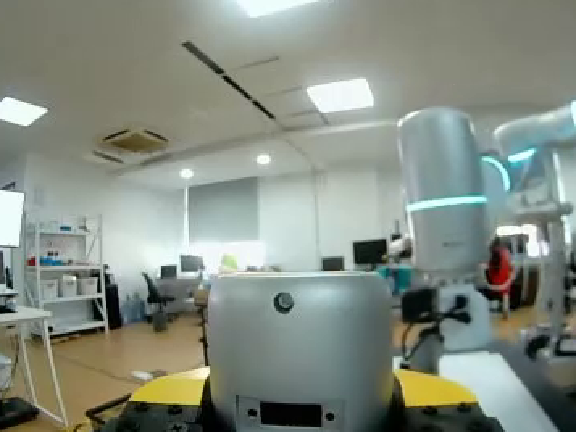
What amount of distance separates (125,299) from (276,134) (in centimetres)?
344.4

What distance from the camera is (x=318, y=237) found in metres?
5.085

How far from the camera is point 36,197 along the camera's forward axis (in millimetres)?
3870

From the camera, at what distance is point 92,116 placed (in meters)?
3.244

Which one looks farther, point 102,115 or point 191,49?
point 102,115

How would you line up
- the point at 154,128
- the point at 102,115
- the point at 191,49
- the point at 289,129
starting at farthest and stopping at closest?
the point at 289,129, the point at 154,128, the point at 102,115, the point at 191,49

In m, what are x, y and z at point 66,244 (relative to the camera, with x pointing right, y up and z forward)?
(-3.226, -0.381, 4.222)

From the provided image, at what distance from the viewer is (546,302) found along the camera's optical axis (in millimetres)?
1737

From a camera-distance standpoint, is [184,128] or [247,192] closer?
[184,128]

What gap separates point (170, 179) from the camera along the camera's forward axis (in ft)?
18.111

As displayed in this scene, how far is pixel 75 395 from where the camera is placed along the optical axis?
77.39 inches

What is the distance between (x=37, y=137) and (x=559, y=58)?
5872 mm

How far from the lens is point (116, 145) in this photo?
4160 millimetres

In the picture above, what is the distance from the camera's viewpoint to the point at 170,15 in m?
1.973

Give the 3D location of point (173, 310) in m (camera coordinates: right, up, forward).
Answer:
(-1.879, -1.518, 5.208)

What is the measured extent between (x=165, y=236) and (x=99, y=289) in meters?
1.605

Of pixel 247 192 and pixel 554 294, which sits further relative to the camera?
pixel 247 192

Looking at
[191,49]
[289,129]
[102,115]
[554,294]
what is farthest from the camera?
[289,129]

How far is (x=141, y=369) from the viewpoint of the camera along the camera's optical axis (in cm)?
277.8

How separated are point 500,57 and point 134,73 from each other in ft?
10.766

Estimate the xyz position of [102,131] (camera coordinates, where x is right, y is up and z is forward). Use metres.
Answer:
(-2.283, 1.045, 3.669)

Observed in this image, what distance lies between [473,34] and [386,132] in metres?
2.067

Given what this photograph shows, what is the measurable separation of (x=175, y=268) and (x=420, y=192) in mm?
5665
